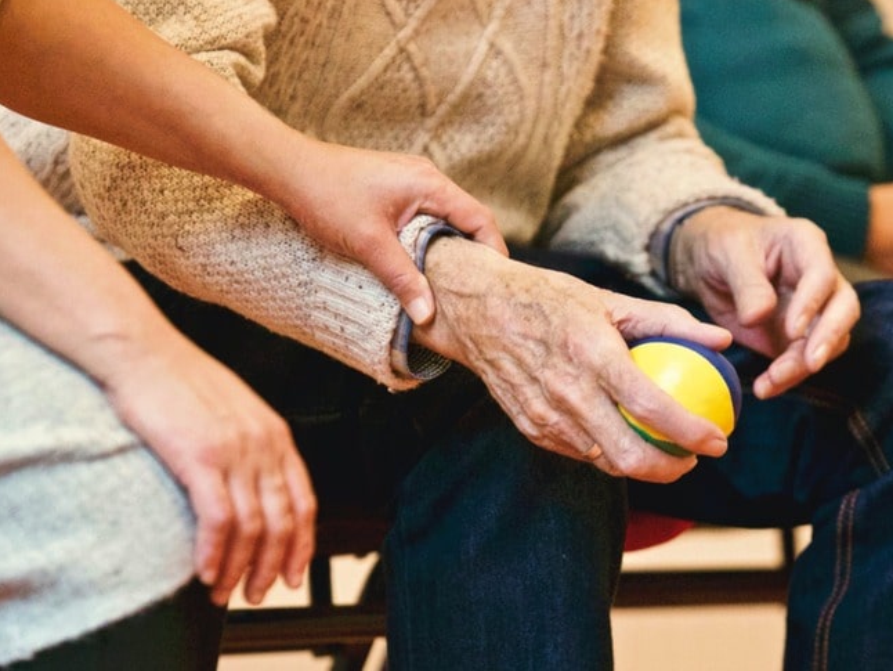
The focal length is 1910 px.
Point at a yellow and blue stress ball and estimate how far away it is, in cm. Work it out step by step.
Pixel: (687, 385)
Opposite edges: (632, 343), (736, 422)
Apparent span = √((736 - 632)² + (422 - 343)²) = 131 px
True span ≈ 6.5 cm
Distance from the camera = focal length · true span / apparent span = 1910 · 6.5 / 131 = 94.8 cm
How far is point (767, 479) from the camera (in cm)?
113.2
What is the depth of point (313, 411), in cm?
109.3
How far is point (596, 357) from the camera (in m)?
0.937
